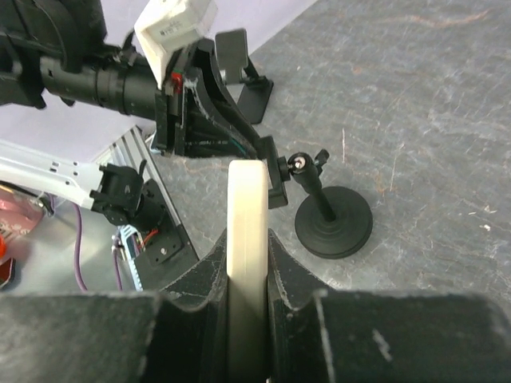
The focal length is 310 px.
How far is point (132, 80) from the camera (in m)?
0.271
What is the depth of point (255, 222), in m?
0.093
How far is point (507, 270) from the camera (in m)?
0.353
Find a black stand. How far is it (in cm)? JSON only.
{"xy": [334, 217], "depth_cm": 44.9}
